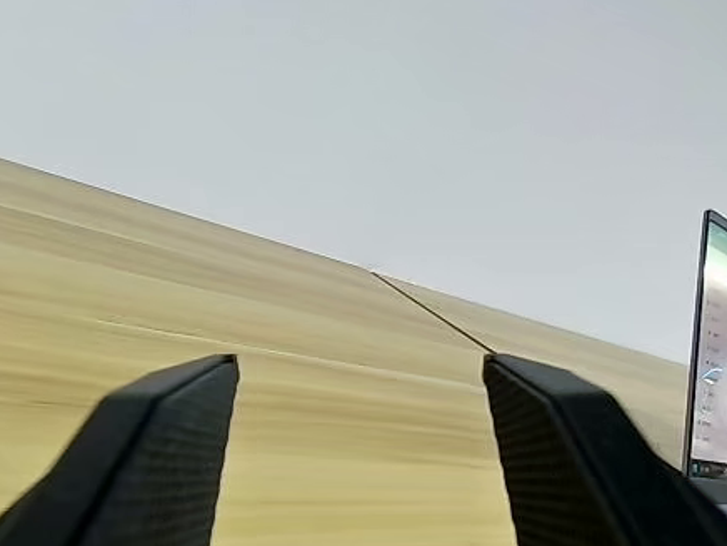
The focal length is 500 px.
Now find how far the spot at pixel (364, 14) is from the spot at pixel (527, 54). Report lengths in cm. 21.1cm
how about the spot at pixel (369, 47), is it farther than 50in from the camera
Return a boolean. false
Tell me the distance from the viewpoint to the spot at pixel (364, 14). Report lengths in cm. 56.1cm
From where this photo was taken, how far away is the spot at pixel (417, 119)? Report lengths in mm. 611mm
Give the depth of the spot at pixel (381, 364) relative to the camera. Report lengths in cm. 39.2cm
